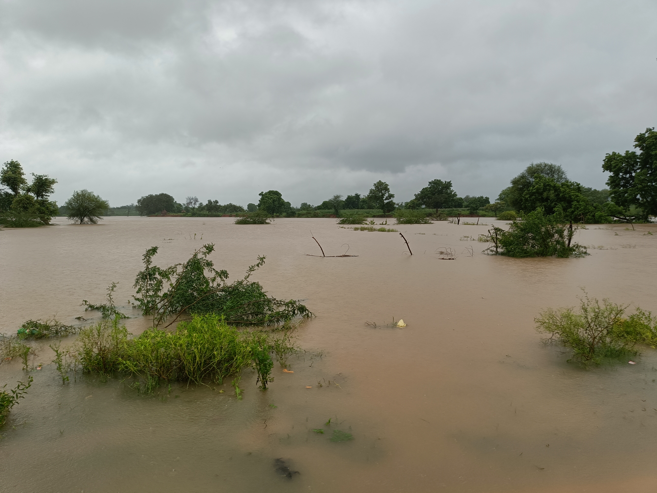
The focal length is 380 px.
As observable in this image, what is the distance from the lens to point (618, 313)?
15.9 feet

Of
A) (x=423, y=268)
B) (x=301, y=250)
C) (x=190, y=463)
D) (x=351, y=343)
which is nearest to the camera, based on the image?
(x=190, y=463)

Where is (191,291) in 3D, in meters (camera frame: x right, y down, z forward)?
(-2.33, 0.76, 6.51)

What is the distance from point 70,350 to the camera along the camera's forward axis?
16.3 ft

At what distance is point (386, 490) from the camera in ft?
8.61

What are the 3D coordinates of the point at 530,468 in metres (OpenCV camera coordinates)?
(1.49, 1.64, 2.82)

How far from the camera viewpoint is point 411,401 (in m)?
3.76

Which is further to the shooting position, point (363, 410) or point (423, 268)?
point (423, 268)

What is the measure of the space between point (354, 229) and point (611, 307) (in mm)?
28761

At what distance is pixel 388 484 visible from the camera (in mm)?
2676

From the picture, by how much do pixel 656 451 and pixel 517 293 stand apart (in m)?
5.37

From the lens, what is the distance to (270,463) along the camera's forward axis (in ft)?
9.47

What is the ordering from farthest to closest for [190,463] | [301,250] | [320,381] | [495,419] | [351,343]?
1. [301,250]
2. [351,343]
3. [320,381]
4. [495,419]
5. [190,463]

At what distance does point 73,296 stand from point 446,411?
7644mm

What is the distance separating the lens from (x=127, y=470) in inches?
110

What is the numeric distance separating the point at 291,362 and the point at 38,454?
2531mm

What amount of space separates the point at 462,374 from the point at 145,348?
3.47 m

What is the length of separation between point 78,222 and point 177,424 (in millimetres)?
48143

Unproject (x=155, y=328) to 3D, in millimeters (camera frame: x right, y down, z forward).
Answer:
(-2333, 1102, 5160)

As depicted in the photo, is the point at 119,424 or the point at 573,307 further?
the point at 573,307

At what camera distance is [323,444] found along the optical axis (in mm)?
3096

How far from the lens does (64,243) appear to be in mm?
19266

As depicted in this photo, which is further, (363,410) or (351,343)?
(351,343)
